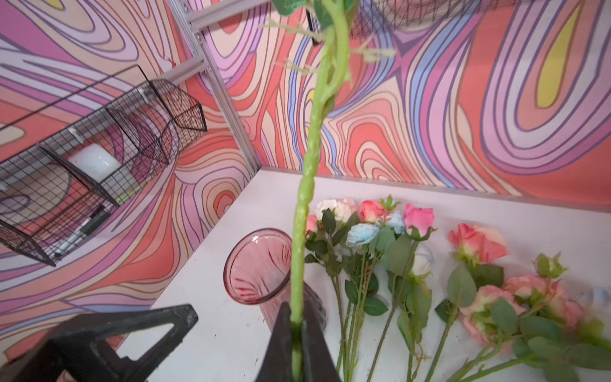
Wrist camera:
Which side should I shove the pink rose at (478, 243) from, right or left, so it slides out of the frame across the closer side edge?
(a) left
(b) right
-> (a) left
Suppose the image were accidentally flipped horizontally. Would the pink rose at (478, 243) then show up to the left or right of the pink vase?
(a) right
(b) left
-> (b) left
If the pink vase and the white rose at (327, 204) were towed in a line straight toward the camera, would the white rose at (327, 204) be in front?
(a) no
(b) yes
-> (a) no
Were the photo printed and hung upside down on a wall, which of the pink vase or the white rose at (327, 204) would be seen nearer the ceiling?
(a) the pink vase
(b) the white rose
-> (a) the pink vase
